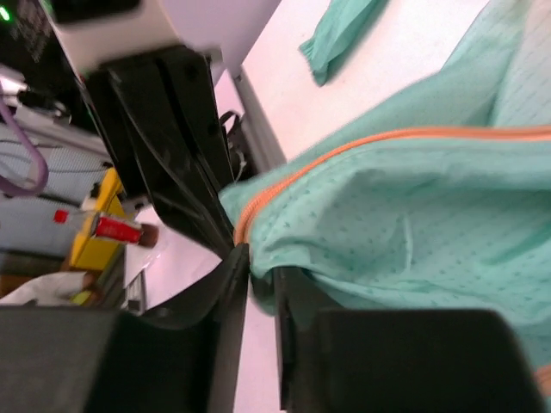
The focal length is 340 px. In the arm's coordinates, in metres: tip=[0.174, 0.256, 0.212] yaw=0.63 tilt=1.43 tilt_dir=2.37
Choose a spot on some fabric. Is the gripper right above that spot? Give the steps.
Fabric: at (347, 19)
Going straight down, the gripper lands at: (457, 306)
Gap right in the picture ~ -0.040 m
Gap up in the picture ~ 0.358 m
Picture right, in the arm's axes = (cos(yaw), sin(yaw)) = (cos(0.63), sin(0.63)) = (0.808, 0.589)
Picture up, in the arm's axes = (-sin(yaw), cos(yaw)) = (-0.589, 0.808)
Move = gap right * picture right + gap up * picture up = -0.040 * (0.808, 0.589) + 0.358 * (-0.589, 0.808) = (-0.243, 0.266) m
New position = tip + move = (0.174, 0.256) + (-0.243, 0.266) = (-0.069, 0.522) m
Distance to move = sqrt((-0.243)**2 + 0.266**2) = 0.360 m
Lined up (within 0.02 m)? 0.360 >= 0.02, so no
